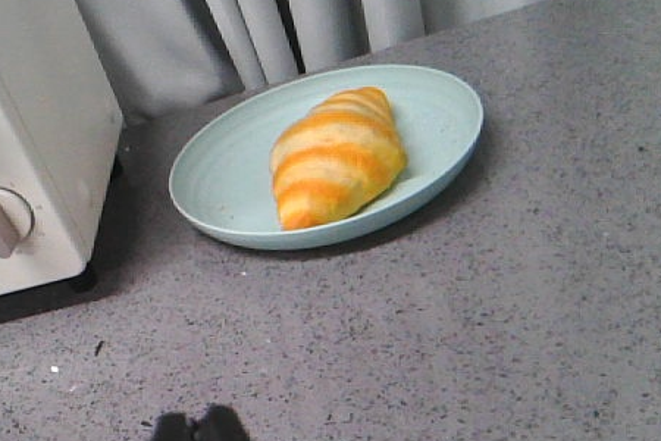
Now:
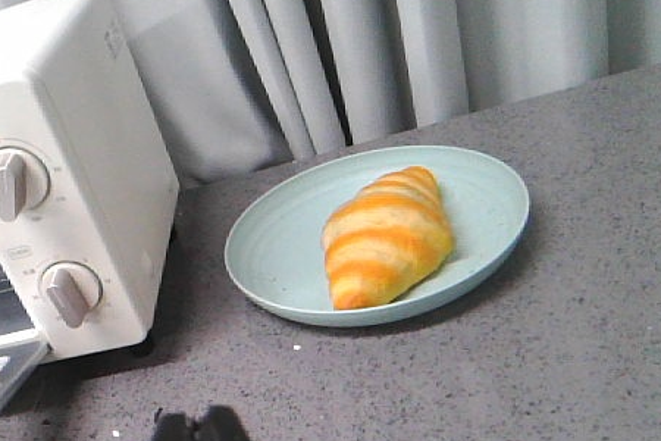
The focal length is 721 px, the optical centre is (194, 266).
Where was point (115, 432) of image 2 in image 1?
[54, 368]
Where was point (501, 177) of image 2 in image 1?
[455, 92]
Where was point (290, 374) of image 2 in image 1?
[236, 300]
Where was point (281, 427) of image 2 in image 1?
[226, 352]
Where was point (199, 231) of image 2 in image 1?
[146, 166]
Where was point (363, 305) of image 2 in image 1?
[312, 224]
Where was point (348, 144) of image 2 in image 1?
[301, 73]
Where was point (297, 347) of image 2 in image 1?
[244, 273]
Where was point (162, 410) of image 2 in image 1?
[104, 345]
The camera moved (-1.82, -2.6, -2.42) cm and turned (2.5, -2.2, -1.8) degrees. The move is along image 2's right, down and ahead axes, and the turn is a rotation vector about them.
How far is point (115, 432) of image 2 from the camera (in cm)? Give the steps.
In image 1: (54, 368)
Lens distortion: small
Without the rotation = (54, 368) rotated by (-2.5, 2.2, 1.8) degrees = (78, 395)
Parallax in x = 78 - 115 = -37 px
Pixels from centre = 78 - 194 = -116 px
Depth = (focal length * move right - pixels from centre * move ahead) / parallax = (721 * (-1.82) - (-116) * (-2.42)) / (-37) = (-1312.22 - 280.72) / (-37) = -1592.94 / (-37) = 43.1 cm
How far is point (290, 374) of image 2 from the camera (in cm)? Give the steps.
In image 1: (236, 300)
Lens distortion: small
Without the rotation = (236, 300) rotated by (-2.5, 2.2, 1.8) degrees = (262, 334)
Parallax in y = 334 - 374 = -40 px
Pixels from centre = 334 - 266 = 68 px
Depth = (focal length * move down - pixels from centre * move ahead) / parallax = (721 * (-2.6) - 68 * (-2.42)) / (-40) = (-1874.6 - (-164.56)) / (-40) = -1710.04 / (-40) = 42.8 cm
